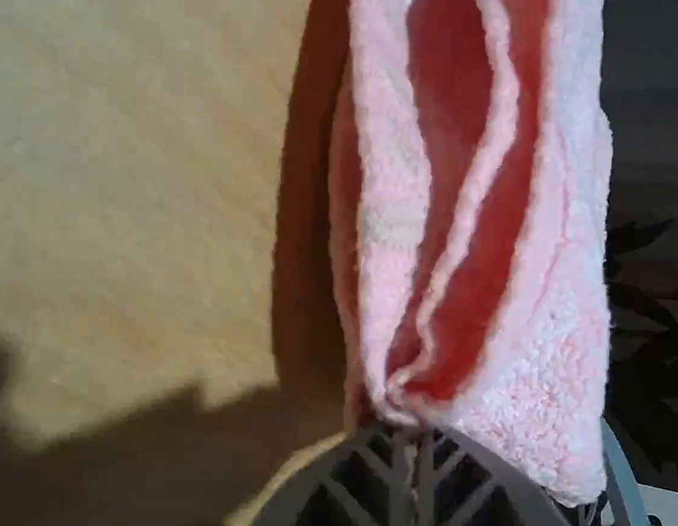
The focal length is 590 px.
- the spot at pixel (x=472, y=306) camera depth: 12.3 cm.
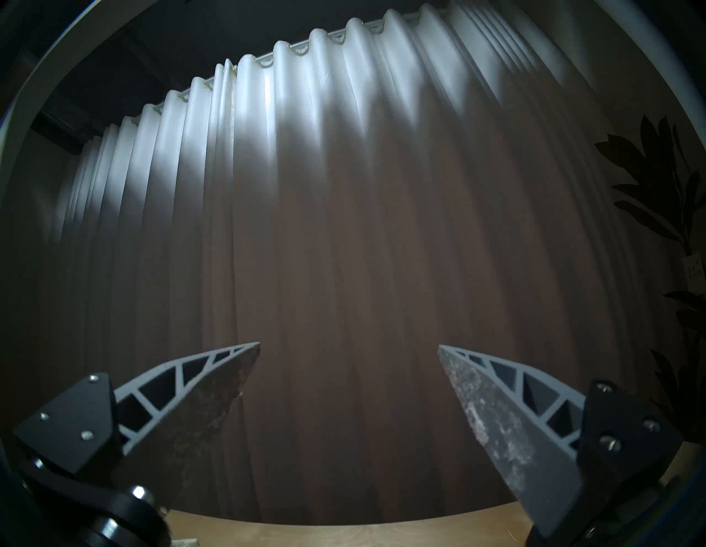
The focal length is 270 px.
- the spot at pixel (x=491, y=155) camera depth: 102.5 cm.
